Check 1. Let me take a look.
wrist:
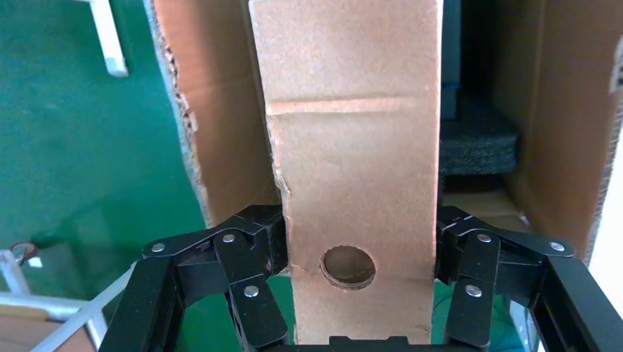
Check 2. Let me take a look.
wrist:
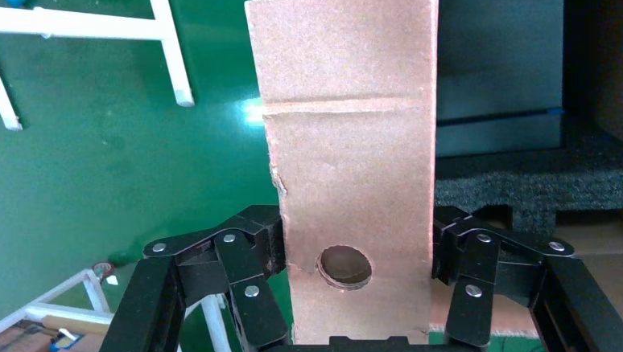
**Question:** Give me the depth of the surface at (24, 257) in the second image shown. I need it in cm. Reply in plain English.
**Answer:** The depth is 210 centimetres.

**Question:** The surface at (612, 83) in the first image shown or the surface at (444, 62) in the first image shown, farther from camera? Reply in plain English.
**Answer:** Farther: the surface at (444, 62) in the first image shown

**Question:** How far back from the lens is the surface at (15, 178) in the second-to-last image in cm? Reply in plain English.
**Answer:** Its depth is about 153 centimetres.

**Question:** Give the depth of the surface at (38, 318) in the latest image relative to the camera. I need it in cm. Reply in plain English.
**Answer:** 137 centimetres from the camera.

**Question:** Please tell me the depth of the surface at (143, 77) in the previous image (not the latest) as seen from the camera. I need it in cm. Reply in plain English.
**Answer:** Close to 117 centimetres.

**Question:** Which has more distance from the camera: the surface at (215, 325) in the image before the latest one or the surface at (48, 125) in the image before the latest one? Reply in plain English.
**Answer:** the surface at (215, 325) in the image before the latest one

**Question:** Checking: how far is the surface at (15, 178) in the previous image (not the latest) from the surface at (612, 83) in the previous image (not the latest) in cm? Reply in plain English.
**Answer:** My estimate is 198 centimetres.

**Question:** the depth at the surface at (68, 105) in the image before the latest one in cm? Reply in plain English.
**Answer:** 130 centimetres, roughly.

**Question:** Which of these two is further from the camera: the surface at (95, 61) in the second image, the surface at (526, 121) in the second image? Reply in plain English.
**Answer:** I think the surface at (95, 61) in the second image.

